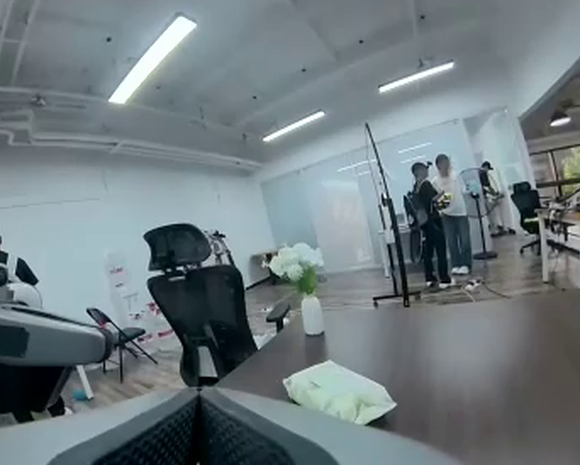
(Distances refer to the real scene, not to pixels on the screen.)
Straight-line distance, pixel (60, 134) to pixel (245, 158): 12.8 feet.
Between pixel (60, 134) and pixel (346, 136), the one lying at greater depth is pixel (346, 136).
From the viewpoint of this photo, pixel (353, 141) is 17.6 feet away.
Between pixel (245, 158) and pixel (180, 114), the one more in the foreground is pixel (180, 114).
